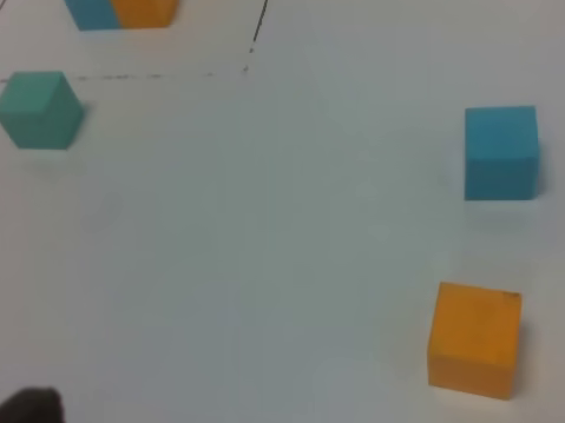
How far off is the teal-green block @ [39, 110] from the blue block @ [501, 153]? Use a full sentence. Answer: The real-world distance between the blue block @ [501, 153] and the teal-green block @ [39, 110] is approximately 12.4 inches.
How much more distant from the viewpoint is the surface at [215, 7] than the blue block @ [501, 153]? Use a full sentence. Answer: From the camera, the surface at [215, 7] is more distant than the blue block @ [501, 153] by 8.5 inches.
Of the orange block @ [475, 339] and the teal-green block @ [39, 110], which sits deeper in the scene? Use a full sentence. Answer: Of the orange block @ [475, 339] and the teal-green block @ [39, 110], the one with the larger depth is the teal-green block.
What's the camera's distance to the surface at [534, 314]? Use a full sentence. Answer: The range from the camera to the surface at [534, 314] is 15.1 inches.
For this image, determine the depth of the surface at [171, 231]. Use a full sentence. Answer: Looking through the camera, the surface at [171, 231] is about 18.5 inches away.
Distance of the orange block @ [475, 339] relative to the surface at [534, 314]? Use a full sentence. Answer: A straight line from the surface at [534, 314] to the orange block @ [475, 339] would be 2.4 inches long.
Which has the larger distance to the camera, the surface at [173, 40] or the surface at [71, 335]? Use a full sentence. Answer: Depth comparison of the surface at [173, 40] and the surface at [71, 335]: the farther is the surface at [173, 40].
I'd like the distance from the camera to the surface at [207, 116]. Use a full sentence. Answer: The range from the camera to the surface at [207, 116] is 21.1 inches.
